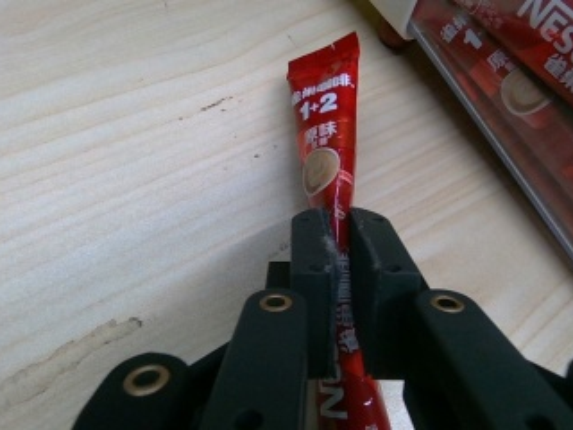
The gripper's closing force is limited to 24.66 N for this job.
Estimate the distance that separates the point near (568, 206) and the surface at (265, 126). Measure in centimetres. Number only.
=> 10.2
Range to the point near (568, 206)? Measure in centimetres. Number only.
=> 11.5
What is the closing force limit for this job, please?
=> 24.66 N
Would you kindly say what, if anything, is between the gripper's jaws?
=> A red coffee stick sachet
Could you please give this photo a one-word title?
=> Coffee
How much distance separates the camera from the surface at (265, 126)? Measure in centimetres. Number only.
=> 14.1
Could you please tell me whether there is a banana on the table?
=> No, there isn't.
